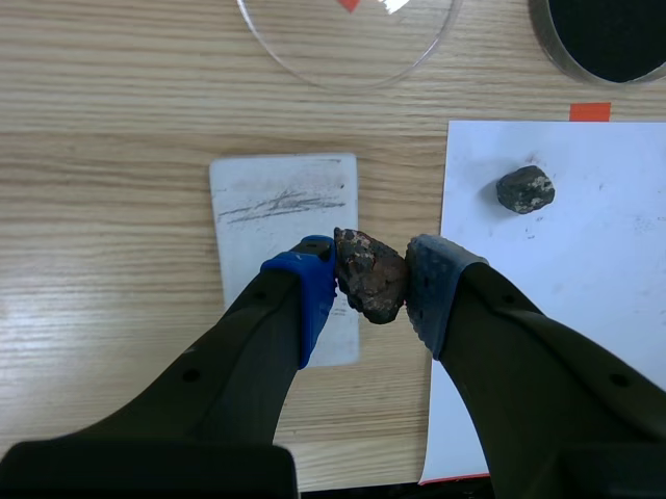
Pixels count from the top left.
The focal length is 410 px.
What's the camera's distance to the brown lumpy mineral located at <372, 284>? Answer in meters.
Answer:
~0.130 meters.
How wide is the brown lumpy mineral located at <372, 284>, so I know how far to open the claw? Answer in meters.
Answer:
~0.023 meters.
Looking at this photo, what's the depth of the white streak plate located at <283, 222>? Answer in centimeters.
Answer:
~17.6 centimeters.
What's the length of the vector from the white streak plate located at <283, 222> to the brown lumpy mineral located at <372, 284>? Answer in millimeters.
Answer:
~62 millimeters.
